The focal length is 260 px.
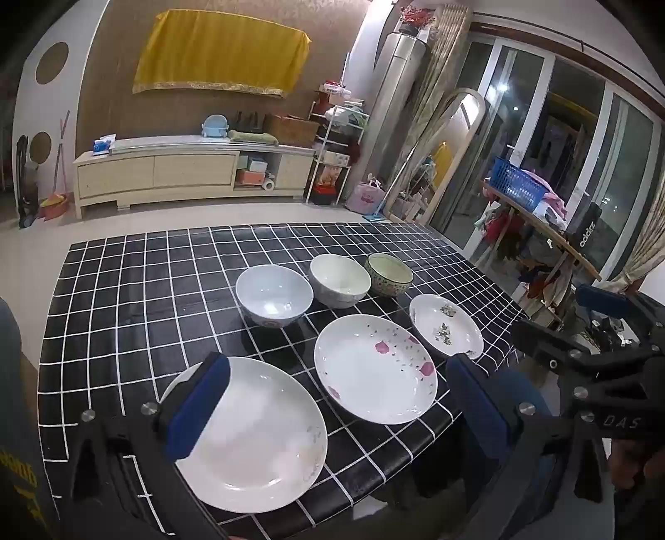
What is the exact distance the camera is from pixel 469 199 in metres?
1.963

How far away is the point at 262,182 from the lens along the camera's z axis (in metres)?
1.663

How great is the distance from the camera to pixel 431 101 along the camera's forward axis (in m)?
1.692

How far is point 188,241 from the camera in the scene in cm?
45.6

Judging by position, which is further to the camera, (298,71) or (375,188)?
(375,188)

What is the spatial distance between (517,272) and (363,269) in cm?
100.8

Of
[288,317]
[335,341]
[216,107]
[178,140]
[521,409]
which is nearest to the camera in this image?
[521,409]

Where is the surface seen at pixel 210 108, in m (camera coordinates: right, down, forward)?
(-0.870, -1.189, 1.324)

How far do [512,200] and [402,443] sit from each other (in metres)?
0.943

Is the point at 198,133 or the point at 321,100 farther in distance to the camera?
the point at 321,100

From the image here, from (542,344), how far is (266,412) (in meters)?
0.270

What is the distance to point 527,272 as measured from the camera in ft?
3.192

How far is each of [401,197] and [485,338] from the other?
6.553 feet

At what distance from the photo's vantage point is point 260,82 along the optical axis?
133.4 centimetres

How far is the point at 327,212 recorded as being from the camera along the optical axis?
1.941 meters

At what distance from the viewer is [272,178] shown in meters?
1.698

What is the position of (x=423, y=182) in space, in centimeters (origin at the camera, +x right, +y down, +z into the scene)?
(98.9, -107.9, 261.1)

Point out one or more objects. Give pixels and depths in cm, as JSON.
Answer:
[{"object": "white bowl", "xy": [339, 281], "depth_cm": 46.7}, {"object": "pale blue bowl", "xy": [274, 295], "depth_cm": 38.9}, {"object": "plain white plate", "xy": [258, 432], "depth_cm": 23.1}, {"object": "black checked table", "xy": [125, 291], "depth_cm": 30.6}, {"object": "pink-flowered plate", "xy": [374, 370], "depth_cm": 35.2}, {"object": "green patterned bowl", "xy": [389, 274], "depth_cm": 49.2}]
